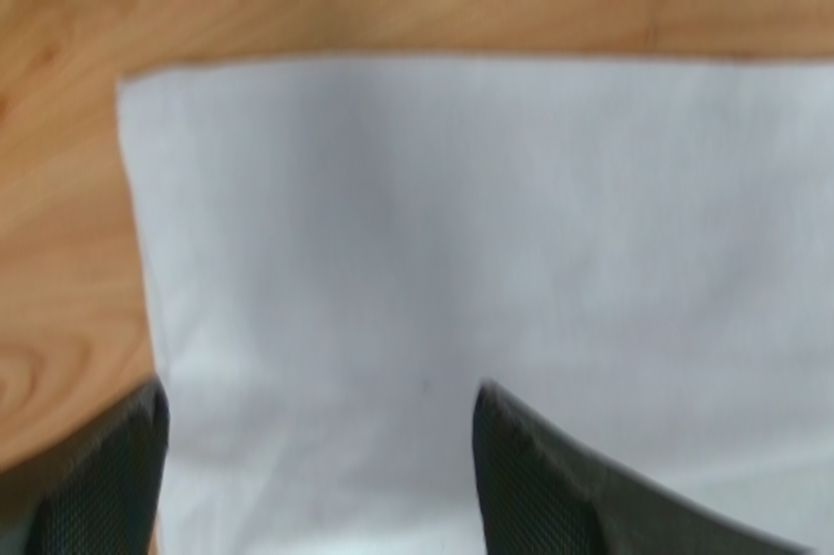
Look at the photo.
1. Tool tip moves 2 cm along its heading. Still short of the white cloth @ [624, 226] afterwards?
yes
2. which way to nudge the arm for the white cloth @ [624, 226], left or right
right
